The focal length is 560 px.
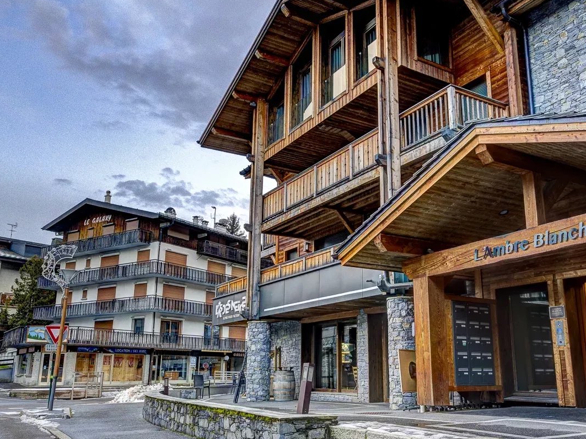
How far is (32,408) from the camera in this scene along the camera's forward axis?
20.6 metres

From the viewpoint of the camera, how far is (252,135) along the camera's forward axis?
2168cm

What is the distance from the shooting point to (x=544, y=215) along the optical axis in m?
8.10

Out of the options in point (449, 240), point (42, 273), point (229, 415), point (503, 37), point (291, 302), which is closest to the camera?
point (229, 415)

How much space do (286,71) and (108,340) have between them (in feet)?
90.5

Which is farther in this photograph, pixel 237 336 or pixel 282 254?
pixel 237 336

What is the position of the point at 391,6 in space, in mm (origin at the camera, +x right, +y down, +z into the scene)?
(2543, -5445, 14310)

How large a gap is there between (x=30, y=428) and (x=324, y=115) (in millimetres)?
10997

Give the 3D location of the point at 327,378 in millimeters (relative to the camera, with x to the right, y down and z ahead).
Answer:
(1161, 5301, 18541)

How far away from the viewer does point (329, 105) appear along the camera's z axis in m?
15.9

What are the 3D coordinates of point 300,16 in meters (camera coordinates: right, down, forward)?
(0.26, -6.16, 17.11)

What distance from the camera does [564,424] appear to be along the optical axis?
23.7 feet

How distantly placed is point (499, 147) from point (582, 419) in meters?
4.13

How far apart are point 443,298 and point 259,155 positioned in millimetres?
11138

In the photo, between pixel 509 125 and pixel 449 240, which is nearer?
pixel 509 125

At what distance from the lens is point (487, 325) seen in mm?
10624

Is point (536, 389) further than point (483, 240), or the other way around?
point (536, 389)

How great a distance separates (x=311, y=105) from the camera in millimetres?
17358

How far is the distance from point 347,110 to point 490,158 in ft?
27.5

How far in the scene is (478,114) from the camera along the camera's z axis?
40.3ft

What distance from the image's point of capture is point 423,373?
385 inches

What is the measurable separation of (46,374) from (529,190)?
38.7 m

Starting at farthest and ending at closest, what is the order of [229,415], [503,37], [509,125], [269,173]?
1. [269,173]
2. [503,37]
3. [229,415]
4. [509,125]
